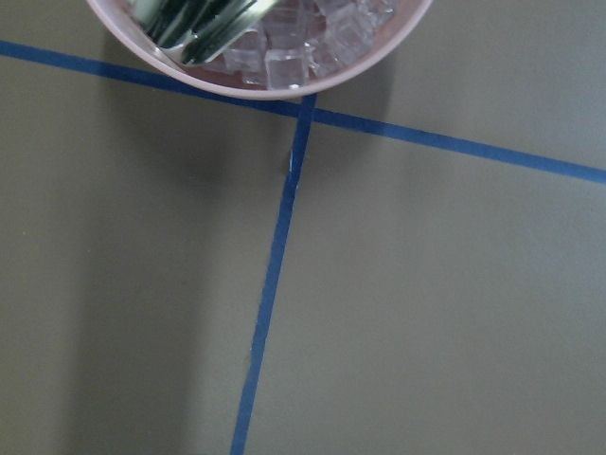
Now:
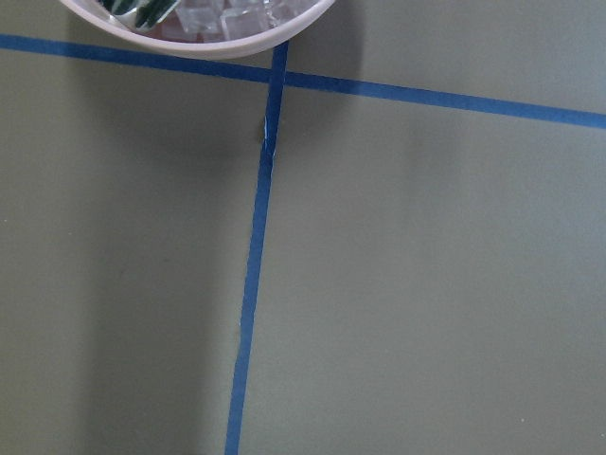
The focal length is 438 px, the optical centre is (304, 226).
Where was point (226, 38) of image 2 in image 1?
[266, 79]
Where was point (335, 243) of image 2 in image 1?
[350, 276]
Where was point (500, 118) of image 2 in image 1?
[515, 169]
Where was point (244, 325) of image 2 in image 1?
[255, 350]
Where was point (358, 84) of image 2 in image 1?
[383, 126]
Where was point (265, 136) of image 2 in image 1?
[290, 169]
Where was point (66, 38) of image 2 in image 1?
[101, 58]
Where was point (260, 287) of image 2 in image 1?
[274, 314]
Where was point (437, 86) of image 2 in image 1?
[458, 133]
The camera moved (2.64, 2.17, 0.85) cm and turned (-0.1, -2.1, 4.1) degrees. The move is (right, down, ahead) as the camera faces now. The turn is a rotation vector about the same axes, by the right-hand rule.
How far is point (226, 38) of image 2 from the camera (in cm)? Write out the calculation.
In image 1: (266, 79)
Lens distortion: small
With the camera's turn undone = (266, 79) rotated by (0.1, 2.1, -4.1) degrees = (272, 81)
Parallax in x = 272 - 226 = 46 px
Pixels from centre = 272 - 304 = -32 px
Depth = (focal length · move right - pixels from centre · move ahead) / parallax = (438 · 2.64 - (-32) · 0.85) / 46 = (1156.32 - (-27.2)) / 46 = 1183.52 / 46 = 25.7 cm
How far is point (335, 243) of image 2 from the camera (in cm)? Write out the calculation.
In image 1: (350, 276)
Lens distortion: small
With the camera's turn undone = (350, 276) rotated by (0.1, 2.1, -4.1) degrees = (370, 271)
Parallax in x = 370 - 335 = 35 px
Pixels from centre = 370 - 304 = 66 px
Depth = (focal length · move right - pixels from centre · move ahead) / parallax = (438 · 2.64 - 66 · 0.85) / 35 = (1156.32 - 56.1) / 35 = 1100.22 / 35 = 31.4 cm
